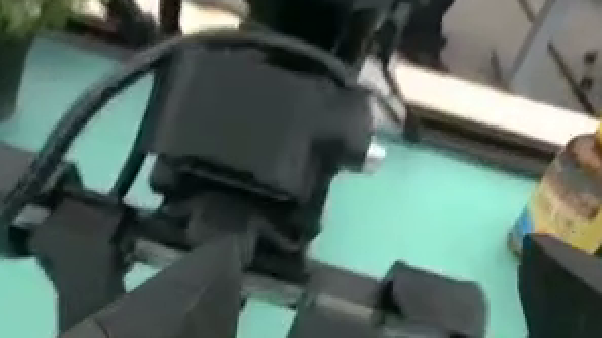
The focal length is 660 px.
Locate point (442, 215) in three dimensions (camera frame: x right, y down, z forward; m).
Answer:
(0.116, 0.037, 0.531)

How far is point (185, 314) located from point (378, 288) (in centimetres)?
15.0

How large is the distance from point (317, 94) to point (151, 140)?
4.7cm

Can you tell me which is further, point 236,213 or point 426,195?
point 426,195

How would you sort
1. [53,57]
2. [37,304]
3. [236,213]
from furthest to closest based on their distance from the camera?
[53,57] > [37,304] > [236,213]

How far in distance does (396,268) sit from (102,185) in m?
0.29

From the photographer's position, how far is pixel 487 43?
2980 mm

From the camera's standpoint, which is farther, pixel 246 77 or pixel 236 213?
pixel 236 213

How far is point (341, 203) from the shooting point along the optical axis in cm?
50.5

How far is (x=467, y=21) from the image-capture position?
3.13m

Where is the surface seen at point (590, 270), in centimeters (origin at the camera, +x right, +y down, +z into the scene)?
(3.9, 1.4, 8.8)

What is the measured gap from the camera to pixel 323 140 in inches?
6.84

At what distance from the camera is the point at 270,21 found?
0.681 ft

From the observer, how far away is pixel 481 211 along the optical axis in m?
0.55

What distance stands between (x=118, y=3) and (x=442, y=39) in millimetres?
2435

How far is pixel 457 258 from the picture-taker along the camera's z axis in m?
0.50

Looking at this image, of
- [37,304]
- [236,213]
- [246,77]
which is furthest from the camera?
[37,304]

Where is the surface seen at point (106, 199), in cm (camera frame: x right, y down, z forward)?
(-6.2, 1.0, 21.2)

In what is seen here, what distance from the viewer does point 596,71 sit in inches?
121.32

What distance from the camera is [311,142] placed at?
0.17 m

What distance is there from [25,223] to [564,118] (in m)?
0.66

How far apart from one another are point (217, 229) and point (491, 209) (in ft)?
1.30

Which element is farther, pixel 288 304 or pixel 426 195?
pixel 426 195
